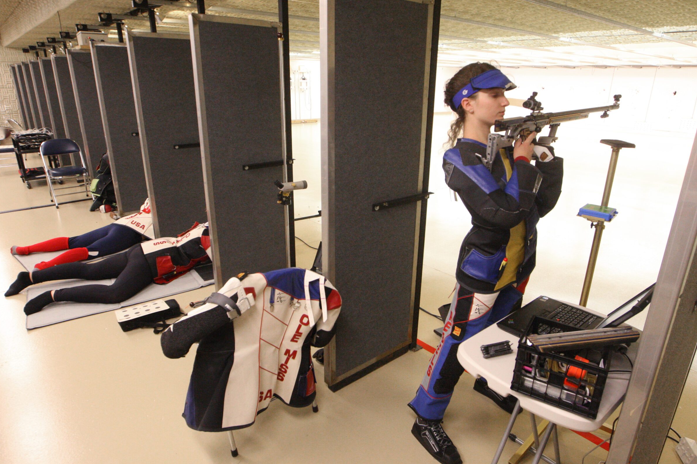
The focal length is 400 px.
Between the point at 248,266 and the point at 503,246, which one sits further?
the point at 248,266

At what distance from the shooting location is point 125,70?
3998 millimetres

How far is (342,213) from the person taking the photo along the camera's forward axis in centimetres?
166

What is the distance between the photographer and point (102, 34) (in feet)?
13.1

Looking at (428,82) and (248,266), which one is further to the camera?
(248,266)

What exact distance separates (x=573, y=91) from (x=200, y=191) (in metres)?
13.7

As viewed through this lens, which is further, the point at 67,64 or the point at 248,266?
the point at 67,64

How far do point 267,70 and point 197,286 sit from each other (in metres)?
1.61

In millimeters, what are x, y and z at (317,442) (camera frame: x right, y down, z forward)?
(-127, 881, 1661)

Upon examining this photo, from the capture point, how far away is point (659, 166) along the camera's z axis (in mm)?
7464

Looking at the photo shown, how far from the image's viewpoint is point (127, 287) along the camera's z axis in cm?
267

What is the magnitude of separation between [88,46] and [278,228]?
3256 millimetres

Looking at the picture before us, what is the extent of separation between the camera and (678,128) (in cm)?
1190

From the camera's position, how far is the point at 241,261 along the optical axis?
2.74 meters

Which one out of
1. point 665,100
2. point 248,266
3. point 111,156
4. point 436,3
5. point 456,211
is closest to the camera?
point 436,3

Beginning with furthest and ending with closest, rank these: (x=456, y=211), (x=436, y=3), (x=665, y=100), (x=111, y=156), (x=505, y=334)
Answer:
1. (x=665, y=100)
2. (x=456, y=211)
3. (x=111, y=156)
4. (x=436, y=3)
5. (x=505, y=334)

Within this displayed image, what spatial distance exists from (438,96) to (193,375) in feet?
60.6

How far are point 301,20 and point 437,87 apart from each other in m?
14.7

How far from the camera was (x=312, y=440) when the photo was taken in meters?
1.67

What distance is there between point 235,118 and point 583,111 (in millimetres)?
1864

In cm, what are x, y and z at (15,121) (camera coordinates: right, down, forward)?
(-826, -275, 1002)

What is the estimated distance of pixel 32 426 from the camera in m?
1.75

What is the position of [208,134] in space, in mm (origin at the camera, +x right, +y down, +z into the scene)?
(-827, -578, 2366)
